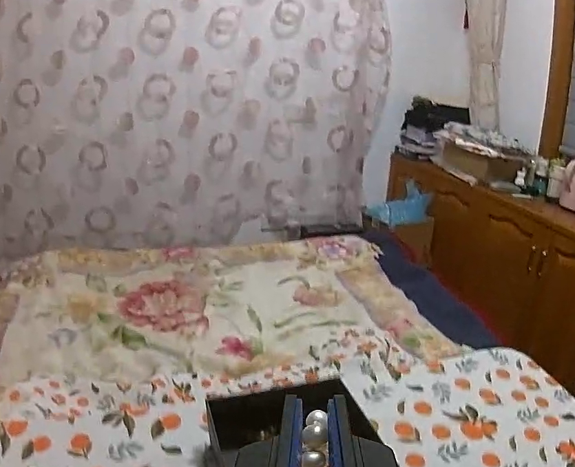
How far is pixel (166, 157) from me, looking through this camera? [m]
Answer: 2.03 metres
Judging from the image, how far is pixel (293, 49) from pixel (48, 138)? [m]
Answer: 1.28 metres
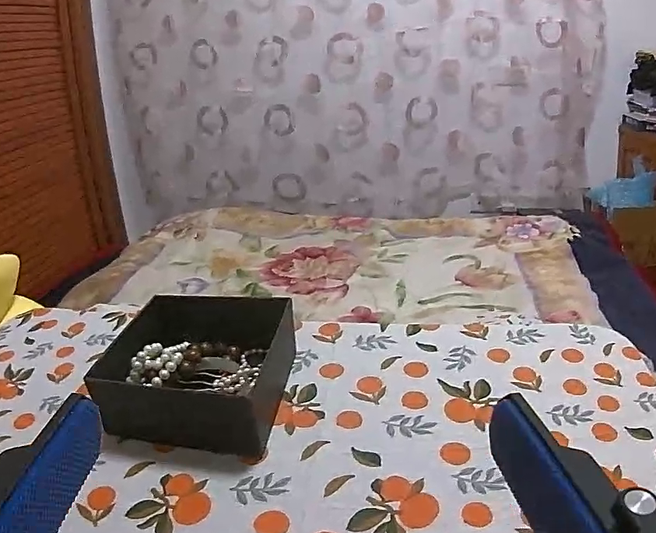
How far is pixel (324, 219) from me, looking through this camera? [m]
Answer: 1.57 metres
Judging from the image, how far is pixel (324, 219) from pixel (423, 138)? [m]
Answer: 0.81 metres
